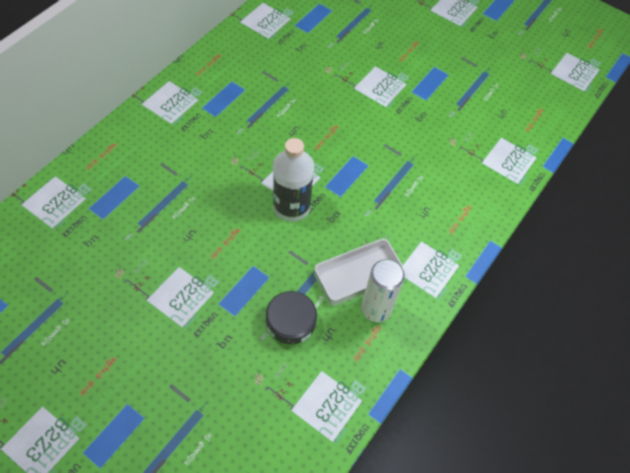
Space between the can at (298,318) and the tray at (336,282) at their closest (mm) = 31
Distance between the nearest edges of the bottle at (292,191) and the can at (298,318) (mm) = 155
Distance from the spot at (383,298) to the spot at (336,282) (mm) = 139
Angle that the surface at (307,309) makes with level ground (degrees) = 0
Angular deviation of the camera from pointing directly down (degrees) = 31
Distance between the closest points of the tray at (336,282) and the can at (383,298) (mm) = 8
